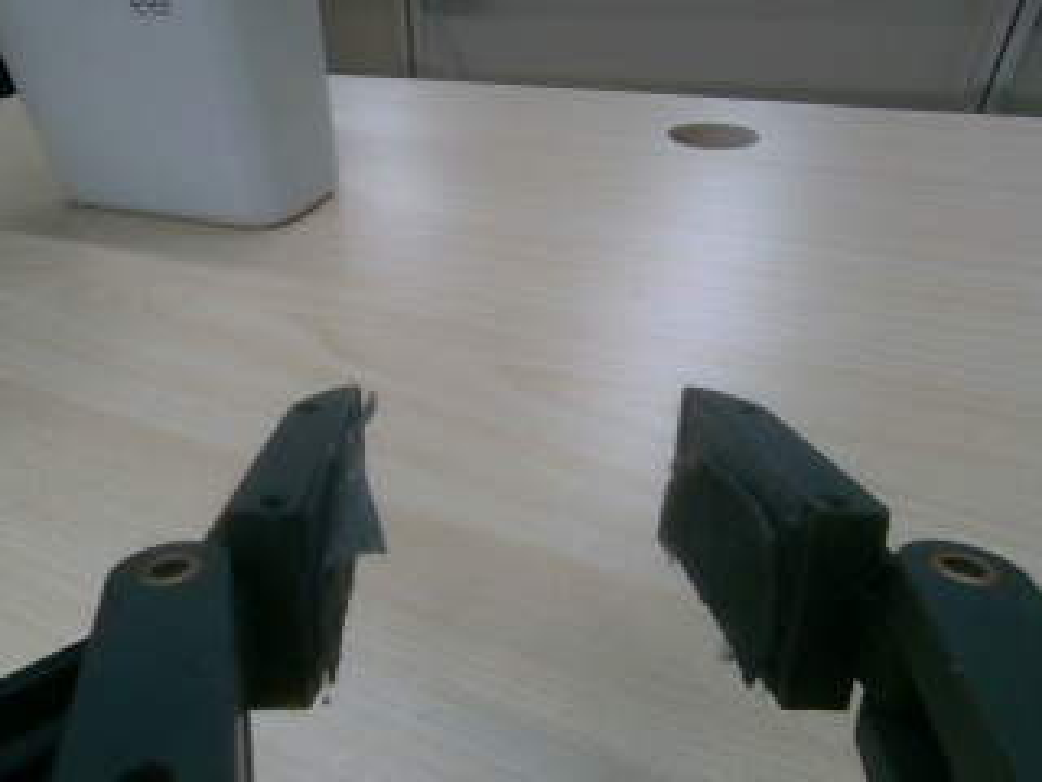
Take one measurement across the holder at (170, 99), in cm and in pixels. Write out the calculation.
Real size ≈ 14.0 cm
Edges: (27, 114), (330, 114)
Size in pixels = 330 - 27 = 303 px
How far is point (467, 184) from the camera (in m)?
0.347
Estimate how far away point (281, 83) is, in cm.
29.6
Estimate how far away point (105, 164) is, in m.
0.325
